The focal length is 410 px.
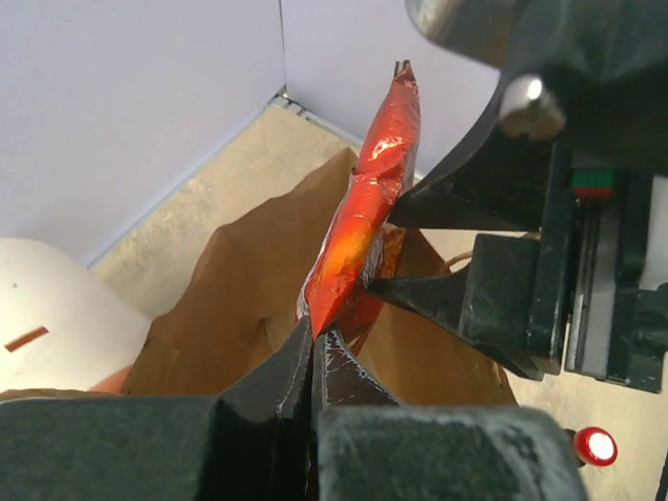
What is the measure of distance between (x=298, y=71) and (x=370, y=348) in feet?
1.593

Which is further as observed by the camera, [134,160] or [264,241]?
[134,160]

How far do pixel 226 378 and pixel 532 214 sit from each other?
0.323 meters

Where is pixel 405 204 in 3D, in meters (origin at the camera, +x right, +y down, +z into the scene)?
(0.031, -0.020, 0.177)

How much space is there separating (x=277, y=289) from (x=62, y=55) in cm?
30.9

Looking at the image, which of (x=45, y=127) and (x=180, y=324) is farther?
(x=45, y=127)

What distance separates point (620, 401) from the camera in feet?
1.584

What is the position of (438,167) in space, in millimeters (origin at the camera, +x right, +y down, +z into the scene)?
(40, -32, 159)

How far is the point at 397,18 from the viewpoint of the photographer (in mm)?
521

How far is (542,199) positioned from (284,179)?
0.511m

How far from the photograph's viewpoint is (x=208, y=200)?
0.602 metres

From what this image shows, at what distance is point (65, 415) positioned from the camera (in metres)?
0.032

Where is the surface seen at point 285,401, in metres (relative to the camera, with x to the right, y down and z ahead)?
(-0.009, 0.027, 0.073)

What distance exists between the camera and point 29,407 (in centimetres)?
3.3

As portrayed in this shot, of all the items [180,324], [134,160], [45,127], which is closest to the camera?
[180,324]

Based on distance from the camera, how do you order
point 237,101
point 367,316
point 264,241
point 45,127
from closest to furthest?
1. point 367,316
2. point 264,241
3. point 45,127
4. point 237,101

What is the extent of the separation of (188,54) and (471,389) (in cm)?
50.8

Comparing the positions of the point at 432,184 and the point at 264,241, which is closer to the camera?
the point at 432,184

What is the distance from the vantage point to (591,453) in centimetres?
38.6

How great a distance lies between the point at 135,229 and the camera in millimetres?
574

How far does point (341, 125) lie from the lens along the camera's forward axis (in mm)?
713

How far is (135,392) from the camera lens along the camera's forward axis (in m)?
0.237

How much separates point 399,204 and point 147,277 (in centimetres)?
45.3
